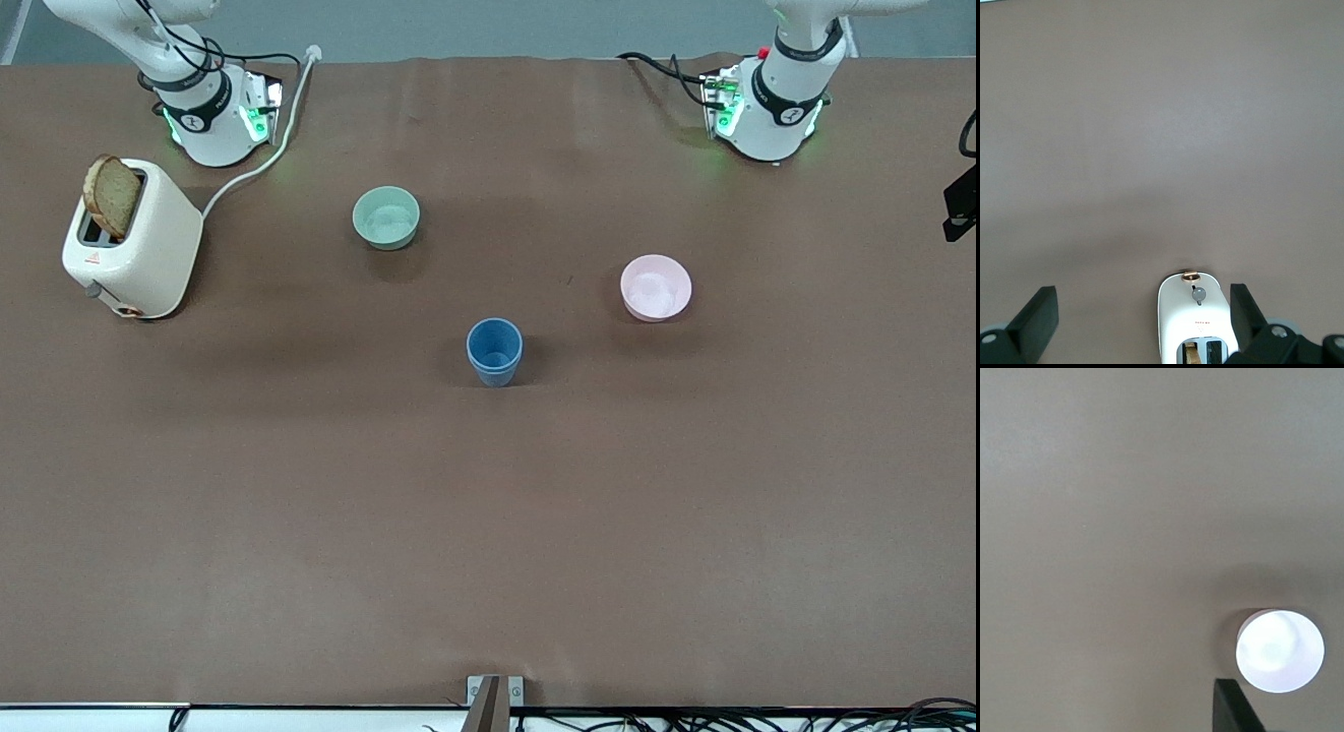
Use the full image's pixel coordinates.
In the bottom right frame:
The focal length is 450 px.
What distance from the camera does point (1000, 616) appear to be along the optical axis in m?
0.64

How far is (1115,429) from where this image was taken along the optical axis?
60.3 cm

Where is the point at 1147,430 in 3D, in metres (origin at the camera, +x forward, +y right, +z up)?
(0.606, -0.021, 0.163)

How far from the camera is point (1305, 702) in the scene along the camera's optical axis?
2.276ft

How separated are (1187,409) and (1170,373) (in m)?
0.05

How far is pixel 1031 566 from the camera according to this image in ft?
2.06

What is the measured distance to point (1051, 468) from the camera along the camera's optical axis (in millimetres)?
606

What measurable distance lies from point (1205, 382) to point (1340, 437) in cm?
19.8

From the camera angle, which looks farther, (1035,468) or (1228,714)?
(1035,468)

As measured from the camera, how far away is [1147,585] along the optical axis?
0.65m

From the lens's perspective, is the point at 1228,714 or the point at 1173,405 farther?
the point at 1173,405

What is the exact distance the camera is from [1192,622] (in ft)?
2.16

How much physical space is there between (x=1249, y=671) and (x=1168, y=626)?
13.0cm

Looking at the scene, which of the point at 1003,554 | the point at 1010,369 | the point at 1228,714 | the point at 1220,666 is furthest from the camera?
the point at 1220,666

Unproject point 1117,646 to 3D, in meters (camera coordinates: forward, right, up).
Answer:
(0.659, -0.067, -0.142)

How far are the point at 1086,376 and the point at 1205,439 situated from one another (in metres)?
0.18

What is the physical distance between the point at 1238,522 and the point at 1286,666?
0.22m

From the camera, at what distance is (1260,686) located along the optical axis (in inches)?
25.79

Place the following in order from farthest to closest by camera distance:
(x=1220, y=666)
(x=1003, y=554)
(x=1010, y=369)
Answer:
(x=1220, y=666) > (x=1003, y=554) > (x=1010, y=369)

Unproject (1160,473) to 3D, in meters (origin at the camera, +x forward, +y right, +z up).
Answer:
(0.618, -0.003, 0.107)

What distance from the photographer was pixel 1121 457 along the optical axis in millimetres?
610

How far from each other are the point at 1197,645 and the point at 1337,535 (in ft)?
0.82

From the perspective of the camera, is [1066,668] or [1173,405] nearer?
[1173,405]
